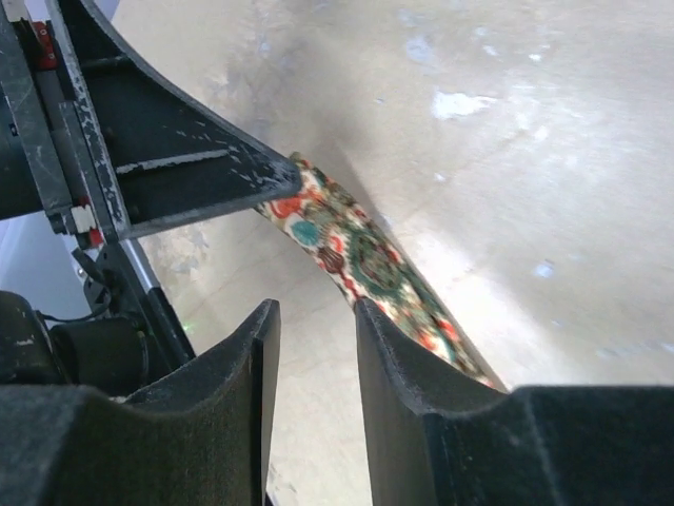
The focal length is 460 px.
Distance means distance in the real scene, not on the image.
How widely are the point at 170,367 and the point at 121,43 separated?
0.804ft

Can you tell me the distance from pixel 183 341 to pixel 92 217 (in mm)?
201

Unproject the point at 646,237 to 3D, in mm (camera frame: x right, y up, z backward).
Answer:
(116, 6, -175)

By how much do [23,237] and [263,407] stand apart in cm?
56.5

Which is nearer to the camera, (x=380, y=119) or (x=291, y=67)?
(x=380, y=119)

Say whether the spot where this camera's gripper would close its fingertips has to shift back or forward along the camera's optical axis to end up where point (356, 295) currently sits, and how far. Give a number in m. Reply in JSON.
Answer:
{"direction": "forward", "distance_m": 0.091}

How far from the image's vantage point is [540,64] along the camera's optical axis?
19.6 cm

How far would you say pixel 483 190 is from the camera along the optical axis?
0.211 m

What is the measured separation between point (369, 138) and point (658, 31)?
0.128 meters

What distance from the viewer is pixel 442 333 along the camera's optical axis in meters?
0.221

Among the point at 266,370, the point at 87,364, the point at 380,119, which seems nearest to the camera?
the point at 266,370

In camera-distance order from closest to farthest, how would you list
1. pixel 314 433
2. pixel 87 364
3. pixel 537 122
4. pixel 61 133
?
pixel 61 133
pixel 537 122
pixel 314 433
pixel 87 364

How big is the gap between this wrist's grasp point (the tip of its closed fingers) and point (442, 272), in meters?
0.094

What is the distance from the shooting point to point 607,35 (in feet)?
0.596

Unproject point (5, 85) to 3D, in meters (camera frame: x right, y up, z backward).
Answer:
(-0.116, 0.059, -0.156)

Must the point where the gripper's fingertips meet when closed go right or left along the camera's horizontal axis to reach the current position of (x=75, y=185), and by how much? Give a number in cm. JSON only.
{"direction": "left", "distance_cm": 8.9}

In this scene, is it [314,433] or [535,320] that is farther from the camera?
[314,433]

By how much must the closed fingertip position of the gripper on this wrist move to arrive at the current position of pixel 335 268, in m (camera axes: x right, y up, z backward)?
(0.005, 0.010, -0.093)

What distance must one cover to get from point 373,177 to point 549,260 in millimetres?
97

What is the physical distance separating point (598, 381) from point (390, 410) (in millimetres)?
150

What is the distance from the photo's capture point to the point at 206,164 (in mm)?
184

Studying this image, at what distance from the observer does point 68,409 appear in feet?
0.105

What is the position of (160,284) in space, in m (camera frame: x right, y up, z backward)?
(-0.144, -0.025, -0.367)

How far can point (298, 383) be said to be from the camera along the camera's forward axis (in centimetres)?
28.0

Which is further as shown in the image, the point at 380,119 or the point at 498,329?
the point at 380,119

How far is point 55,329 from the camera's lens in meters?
0.320

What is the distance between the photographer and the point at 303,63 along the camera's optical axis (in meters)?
0.274
